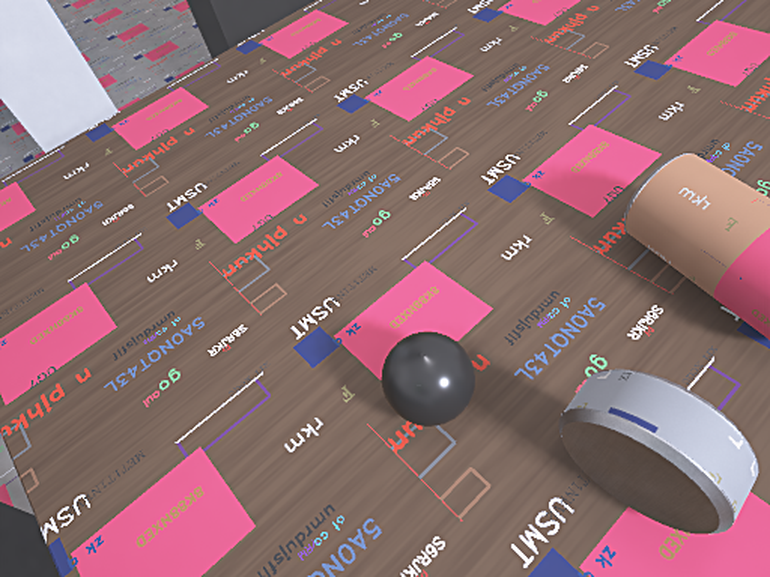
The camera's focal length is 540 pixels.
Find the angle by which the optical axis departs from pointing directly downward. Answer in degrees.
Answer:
38°
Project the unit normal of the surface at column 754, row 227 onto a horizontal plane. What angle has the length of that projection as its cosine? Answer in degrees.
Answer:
71°
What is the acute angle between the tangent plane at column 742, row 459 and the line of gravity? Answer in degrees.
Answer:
42°
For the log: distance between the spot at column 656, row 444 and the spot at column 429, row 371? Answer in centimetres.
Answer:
12 cm
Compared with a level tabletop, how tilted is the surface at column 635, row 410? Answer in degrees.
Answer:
18°
